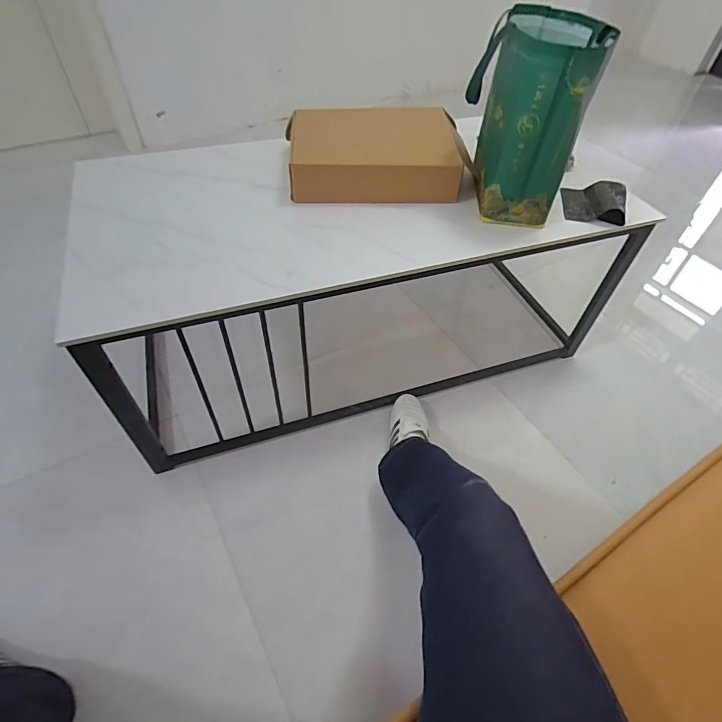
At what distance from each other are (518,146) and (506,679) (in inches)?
30.74

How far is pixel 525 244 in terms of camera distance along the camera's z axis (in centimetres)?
88.9

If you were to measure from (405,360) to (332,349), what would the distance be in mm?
238

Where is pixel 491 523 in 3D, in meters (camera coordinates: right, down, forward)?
(0.148, 0.185, 0.493)

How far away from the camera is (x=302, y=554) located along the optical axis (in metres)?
0.918

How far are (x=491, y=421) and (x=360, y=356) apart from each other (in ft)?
1.265

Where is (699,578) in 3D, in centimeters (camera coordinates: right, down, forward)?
(43.0, 27.7, 55.0)

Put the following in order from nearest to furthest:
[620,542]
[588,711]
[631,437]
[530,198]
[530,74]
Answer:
[588,711] < [620,542] < [530,74] < [530,198] < [631,437]

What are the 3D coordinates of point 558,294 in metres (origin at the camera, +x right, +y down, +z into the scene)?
(0.655, -0.221, 1.436)

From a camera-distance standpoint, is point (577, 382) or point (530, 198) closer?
point (530, 198)

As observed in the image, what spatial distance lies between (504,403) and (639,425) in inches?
12.92

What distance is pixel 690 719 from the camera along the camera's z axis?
1.529 ft

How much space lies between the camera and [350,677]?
78.1 centimetres

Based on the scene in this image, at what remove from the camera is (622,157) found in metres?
2.140

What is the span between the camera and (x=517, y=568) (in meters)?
0.452

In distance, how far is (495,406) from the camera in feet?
3.748

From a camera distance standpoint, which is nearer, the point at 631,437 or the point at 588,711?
the point at 588,711

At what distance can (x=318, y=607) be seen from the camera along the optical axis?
847mm

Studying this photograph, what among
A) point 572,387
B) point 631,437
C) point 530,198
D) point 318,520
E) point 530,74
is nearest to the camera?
point 530,74

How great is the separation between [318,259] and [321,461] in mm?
479

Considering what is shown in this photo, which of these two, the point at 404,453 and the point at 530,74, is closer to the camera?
the point at 530,74

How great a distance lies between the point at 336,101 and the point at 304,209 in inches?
69.87

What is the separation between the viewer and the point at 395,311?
1.256 metres
